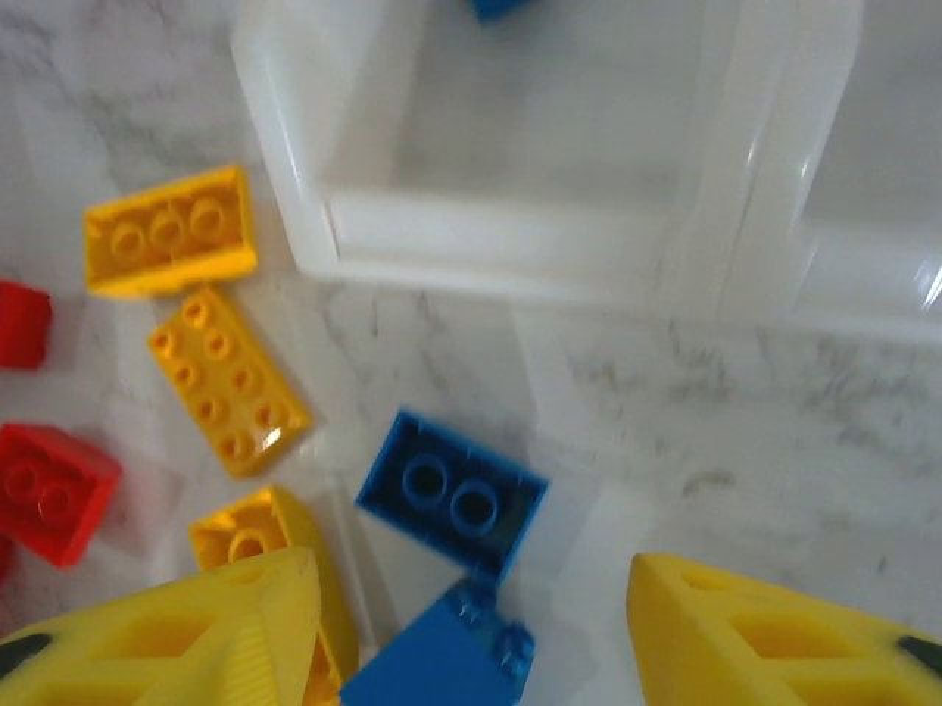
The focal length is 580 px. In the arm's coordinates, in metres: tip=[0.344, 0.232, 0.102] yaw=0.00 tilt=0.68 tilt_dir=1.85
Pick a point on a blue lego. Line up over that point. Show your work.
Blue lego: at (465, 500)
Spot straight below the gripper: (539, 536)
Error right in the picture ≈ -0.018 m
Error up in the picture ≈ 0.011 m
Picture right, in the arm's axes = (cos(yaw), sin(yaw)) = (cos(0.00), sin(0.00)) = (1.000, 0.000)
Picture up, in the arm's axes = (-sin(yaw), cos(yaw)) = (0.000, 1.000)
Move = error right · picture right + error up · picture up = -0.018 · (1.000, 0.000) + 0.011 · (0.000, 1.000) = (-0.018, 0.011) m
Goal = tip + move = (0.344, 0.232) + (-0.018, 0.011) = (0.326, 0.243) m
Length of the move = √((-0.018)² + 0.011²) = 0.021 m
Lined up before the move (within 0.02 m)? 0.021 ≥ 0.02, so no
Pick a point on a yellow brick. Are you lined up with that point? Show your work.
Yellow brick: at (165, 239)
Spot straight below the gripper: (539, 536)
Error right in the picture ≈ -0.127 m
Error up in the picture ≈ 0.099 m
Picture right, in the arm's axes = (cos(yaw), sin(yaw)) = (cos(0.00), sin(0.00)) = (1.000, 0.000)
Picture up, in the arm's axes = (-sin(yaw), cos(yaw)) = (0.000, 1.000)
Move = error right · picture right + error up · picture up = -0.127 · (1.000, 0.000) + 0.099 · (0.000, 1.000) = (-0.127, 0.099) m
Goal = tip + move = (0.344, 0.232) + (-0.127, 0.099) = (0.217, 0.331) m
Length of the move = √((-0.127)² + 0.099²) = 0.161 m
Lined up (within 0.02 m)? 0.161 ≥ 0.02, so no
